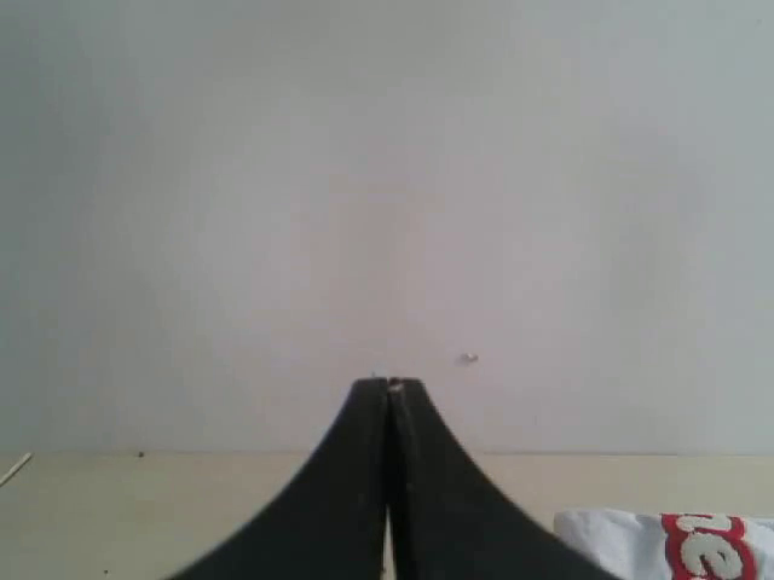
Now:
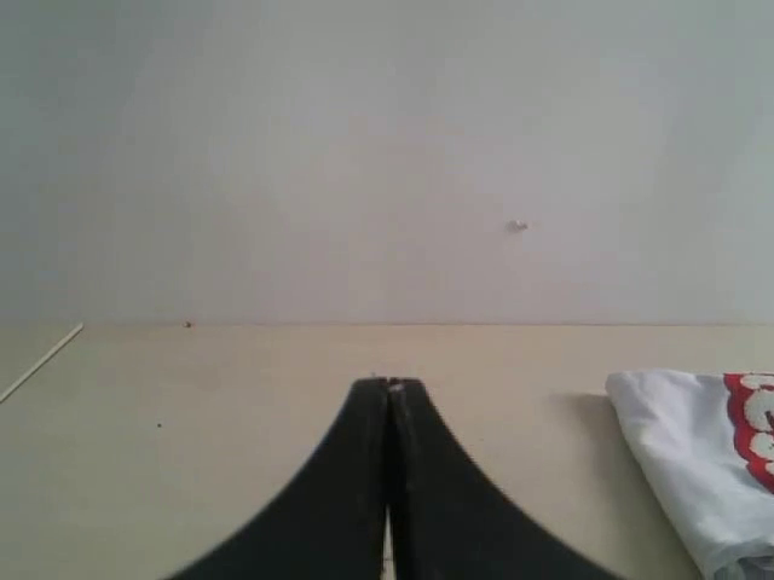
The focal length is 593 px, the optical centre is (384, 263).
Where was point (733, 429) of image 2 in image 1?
[671, 573]
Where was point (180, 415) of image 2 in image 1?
[128, 560]
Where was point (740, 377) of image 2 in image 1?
[676, 518]
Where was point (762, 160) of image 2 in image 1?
[686, 303]
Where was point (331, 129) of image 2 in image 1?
[295, 267]
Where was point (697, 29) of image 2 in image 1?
[621, 191]
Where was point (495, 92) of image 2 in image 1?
[446, 238]
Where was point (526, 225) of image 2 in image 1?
[477, 357]
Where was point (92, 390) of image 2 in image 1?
[38, 531]
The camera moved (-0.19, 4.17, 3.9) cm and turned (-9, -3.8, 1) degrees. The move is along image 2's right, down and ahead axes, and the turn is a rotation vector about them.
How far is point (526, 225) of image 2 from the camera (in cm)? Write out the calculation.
Match in image 1: (477, 357)
Lens distortion: small
Without the rotation = (477, 357) rotated by (9, 3.8, -1) degrees = (517, 262)
Disparity in y = 262 - 225 = 37 px
Pixels from centre = 262 - 263 = -1 px
Depth = (focal length * move down - pixels from centre * move ahead) / disparity = (593 * 4.17 - (-1) * 3.9) / 37 = (2472.81 - (-3.9)) / 37 = 2476.71 / 37 = 66.9 cm
